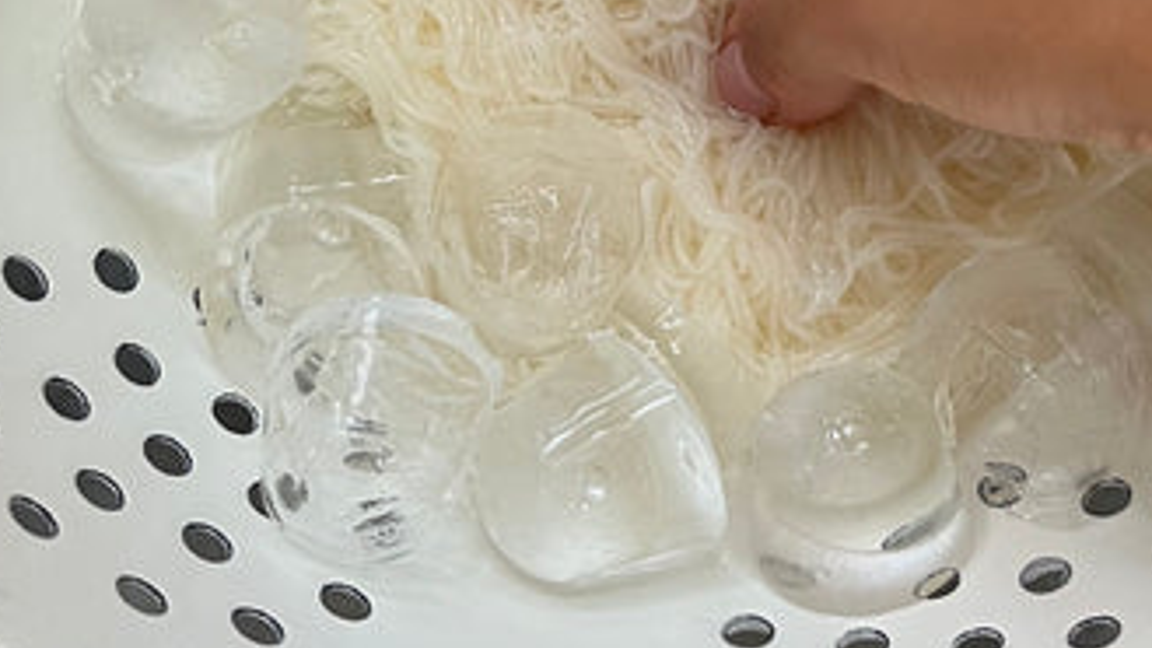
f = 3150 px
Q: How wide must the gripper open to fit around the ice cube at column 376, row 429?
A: 35 millimeters
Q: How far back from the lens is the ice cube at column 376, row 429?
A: 401 millimeters
